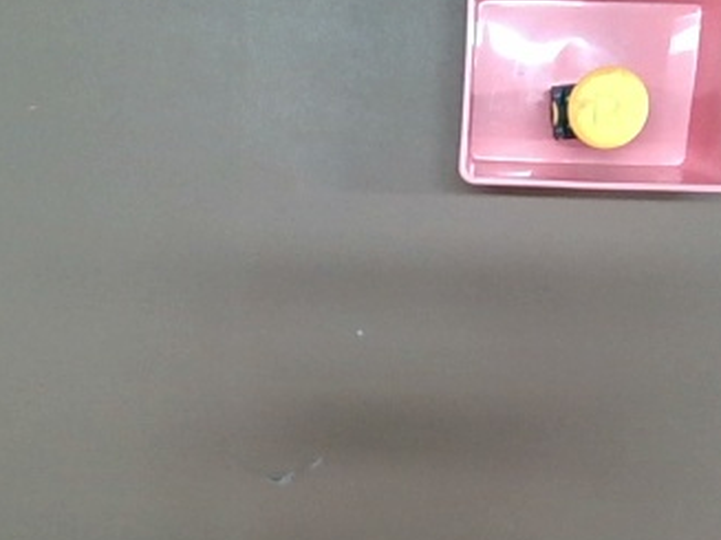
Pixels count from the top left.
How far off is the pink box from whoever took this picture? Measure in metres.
0.481 meters
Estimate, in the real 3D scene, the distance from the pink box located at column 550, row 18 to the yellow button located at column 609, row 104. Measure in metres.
0.097 meters
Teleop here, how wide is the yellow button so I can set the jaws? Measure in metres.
0.039 meters
